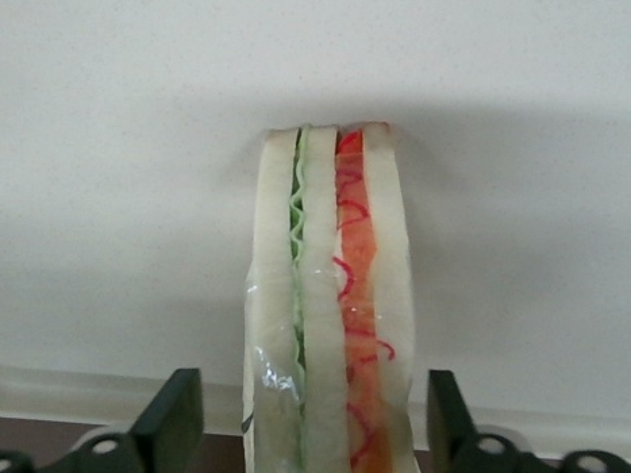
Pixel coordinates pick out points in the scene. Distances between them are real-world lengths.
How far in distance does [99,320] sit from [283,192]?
110mm

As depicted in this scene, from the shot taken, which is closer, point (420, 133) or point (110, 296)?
point (420, 133)

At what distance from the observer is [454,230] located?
21.4cm

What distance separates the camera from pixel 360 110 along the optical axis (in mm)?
196

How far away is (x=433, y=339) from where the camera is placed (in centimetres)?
23.5

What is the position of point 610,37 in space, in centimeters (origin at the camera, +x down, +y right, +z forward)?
(-7.3, 10.8, 18.1)

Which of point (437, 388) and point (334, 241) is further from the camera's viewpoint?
point (334, 241)

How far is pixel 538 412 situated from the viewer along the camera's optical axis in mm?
251

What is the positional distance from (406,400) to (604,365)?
138 millimetres

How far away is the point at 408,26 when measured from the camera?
183 mm

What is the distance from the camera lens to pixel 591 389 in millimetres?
245

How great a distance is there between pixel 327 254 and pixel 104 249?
4.06 inches

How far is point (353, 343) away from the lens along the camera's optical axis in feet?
0.52

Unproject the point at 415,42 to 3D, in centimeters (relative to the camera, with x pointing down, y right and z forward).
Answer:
(-7.0, 3.6, 18.5)

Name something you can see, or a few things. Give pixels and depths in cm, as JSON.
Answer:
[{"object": "sandwich", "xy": [334, 293], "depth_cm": 16.6}, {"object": "cream-beige tray", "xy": [528, 52], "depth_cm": 18.5}]

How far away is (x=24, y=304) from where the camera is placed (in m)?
0.23

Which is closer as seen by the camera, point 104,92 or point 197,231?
point 104,92
